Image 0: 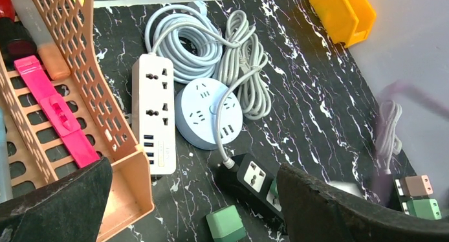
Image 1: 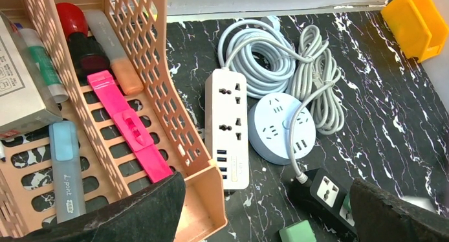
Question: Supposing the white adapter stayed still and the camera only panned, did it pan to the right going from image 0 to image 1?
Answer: no

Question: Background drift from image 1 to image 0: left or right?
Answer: left

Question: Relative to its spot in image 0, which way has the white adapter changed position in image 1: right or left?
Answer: right

